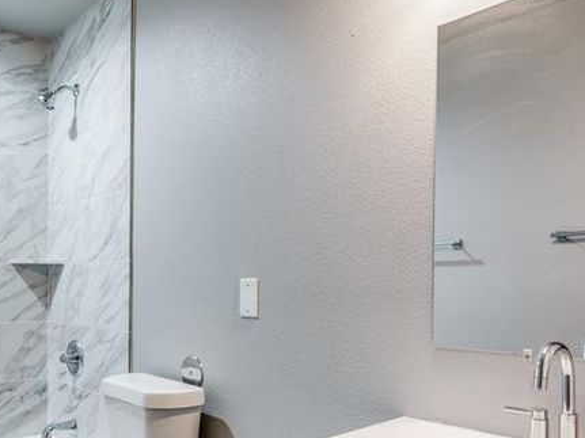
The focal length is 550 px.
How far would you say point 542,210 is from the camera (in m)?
1.31

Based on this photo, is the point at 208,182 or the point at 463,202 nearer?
the point at 463,202

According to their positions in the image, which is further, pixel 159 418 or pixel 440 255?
pixel 159 418

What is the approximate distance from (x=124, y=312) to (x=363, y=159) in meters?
1.30

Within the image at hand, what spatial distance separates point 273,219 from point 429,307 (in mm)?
602

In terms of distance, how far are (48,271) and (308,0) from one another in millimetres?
2016

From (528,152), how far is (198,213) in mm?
1137

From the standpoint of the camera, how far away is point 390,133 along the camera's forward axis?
156 centimetres

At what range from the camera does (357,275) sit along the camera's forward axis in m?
1.57

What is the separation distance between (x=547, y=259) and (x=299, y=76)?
918 millimetres

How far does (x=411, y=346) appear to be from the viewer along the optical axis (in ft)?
4.74

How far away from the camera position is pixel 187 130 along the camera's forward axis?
214 centimetres

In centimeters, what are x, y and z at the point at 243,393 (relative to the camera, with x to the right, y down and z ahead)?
(-17, 60, 182)

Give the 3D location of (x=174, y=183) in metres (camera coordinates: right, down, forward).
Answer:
(-0.47, -0.14, 2.17)

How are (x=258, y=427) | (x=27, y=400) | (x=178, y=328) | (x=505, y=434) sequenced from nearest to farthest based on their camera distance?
(x=505, y=434)
(x=258, y=427)
(x=178, y=328)
(x=27, y=400)

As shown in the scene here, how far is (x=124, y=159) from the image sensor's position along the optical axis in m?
2.40

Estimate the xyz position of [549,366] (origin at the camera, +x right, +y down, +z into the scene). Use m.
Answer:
(0.51, 0.30, 1.15)

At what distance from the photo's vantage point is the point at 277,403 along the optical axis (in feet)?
5.65

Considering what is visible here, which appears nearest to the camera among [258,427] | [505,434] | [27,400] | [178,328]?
[505,434]

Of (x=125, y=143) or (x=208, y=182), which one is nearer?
(x=208, y=182)

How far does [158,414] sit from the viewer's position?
1.79 meters

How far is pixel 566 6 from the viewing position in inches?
52.2

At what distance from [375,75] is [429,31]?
17 centimetres
